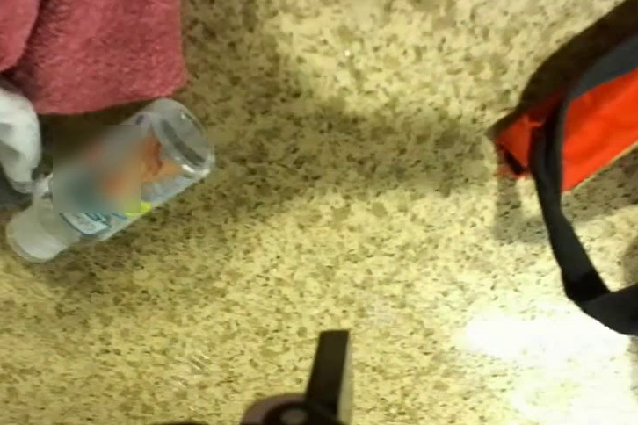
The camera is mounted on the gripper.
> How long is the bottle at column 148, row 160?
1: 68 mm
2: 101 mm
2
